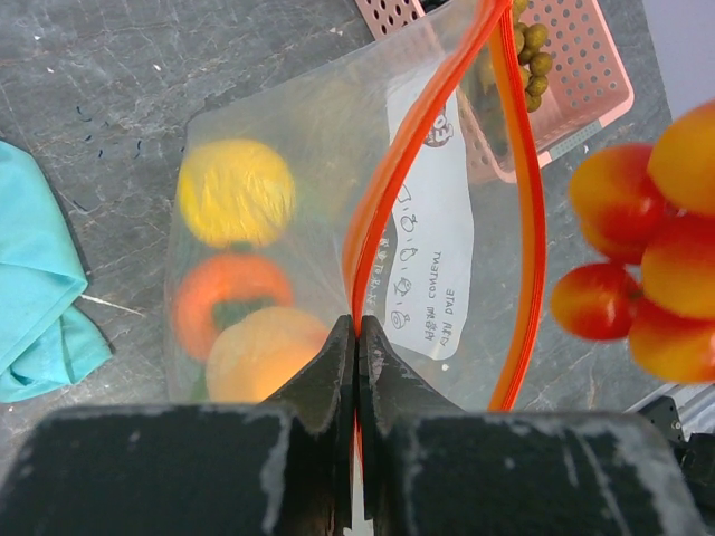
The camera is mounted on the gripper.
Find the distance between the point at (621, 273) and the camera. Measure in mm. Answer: About 117 mm.
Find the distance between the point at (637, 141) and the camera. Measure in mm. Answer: About 570 mm.
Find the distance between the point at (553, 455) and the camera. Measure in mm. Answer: About 31 mm.
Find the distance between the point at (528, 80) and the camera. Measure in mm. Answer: About 429 mm.
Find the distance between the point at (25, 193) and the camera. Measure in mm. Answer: About 291 mm.
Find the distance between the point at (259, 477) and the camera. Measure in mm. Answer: About 30 mm.
